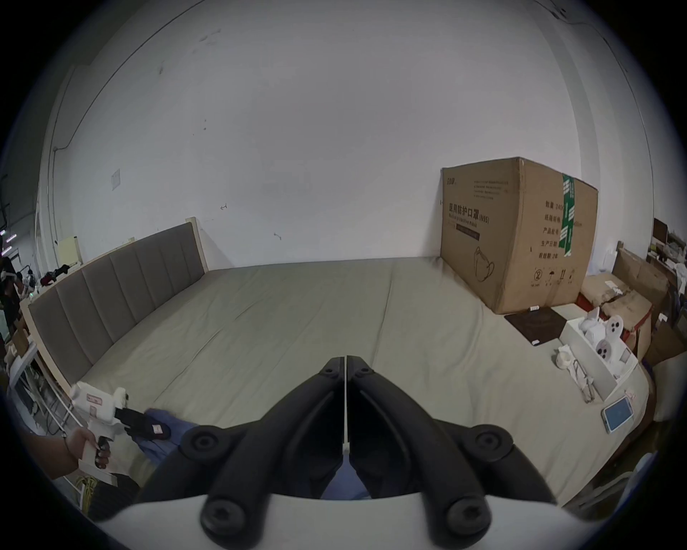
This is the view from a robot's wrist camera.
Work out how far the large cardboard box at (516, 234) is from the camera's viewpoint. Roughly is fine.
44 cm.
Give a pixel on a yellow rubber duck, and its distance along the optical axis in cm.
I can't answer that: there isn't a yellow rubber duck in the photo.
